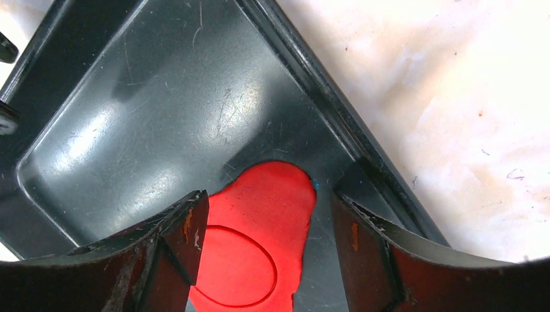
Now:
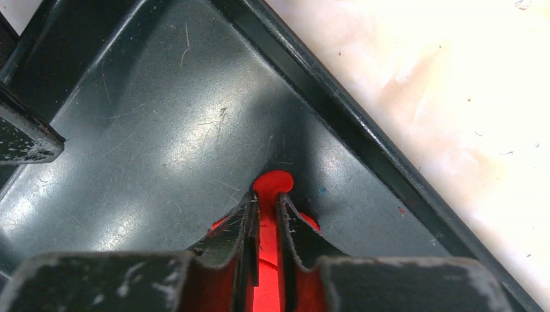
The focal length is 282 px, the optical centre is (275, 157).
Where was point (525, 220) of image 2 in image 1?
[525, 251]
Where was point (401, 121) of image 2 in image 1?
[402, 126]
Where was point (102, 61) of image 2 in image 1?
[125, 31]
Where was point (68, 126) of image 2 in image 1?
[93, 87]
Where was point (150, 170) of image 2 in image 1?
[159, 137]
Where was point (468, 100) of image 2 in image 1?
[479, 115]
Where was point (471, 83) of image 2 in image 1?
[485, 97]
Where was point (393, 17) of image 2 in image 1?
[407, 16]
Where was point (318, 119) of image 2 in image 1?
[316, 112]
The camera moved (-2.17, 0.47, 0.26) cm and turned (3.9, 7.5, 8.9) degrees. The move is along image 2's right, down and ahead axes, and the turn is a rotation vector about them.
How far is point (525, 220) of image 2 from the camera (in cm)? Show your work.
Same point in image 1: (525, 251)
Lens distortion: small
Without the rotation = (525, 251) rotated by (-3.9, -7.5, -8.9) degrees = (481, 228)
Parallax in x = 481 - 525 = -44 px
Pixels from centre = 481 - 275 = 206 px
Depth = (focal length * move right - pixels from centre * move ahead) / parallax = (282 * (-2.17) - 206 * 0.26) / (-44) = (-611.94 - 53.56) / (-44) = -665.5 / (-44) = 15.1 cm
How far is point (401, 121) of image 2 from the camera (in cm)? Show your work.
Same point in image 1: (402, 126)
Lens distortion: small
Without the rotation = (402, 126) rotated by (-3.9, -7.5, -8.9) degrees = (355, 131)
Parallax in x = 355 - 401 = -46 px
Pixels from centre = 355 - 275 = 80 px
Depth = (focal length * move right - pixels from centre * move ahead) / parallax = (282 * (-2.17) - 80 * 0.26) / (-46) = (-611.94 - 20.8) / (-46) = -632.74 / (-46) = 13.8 cm
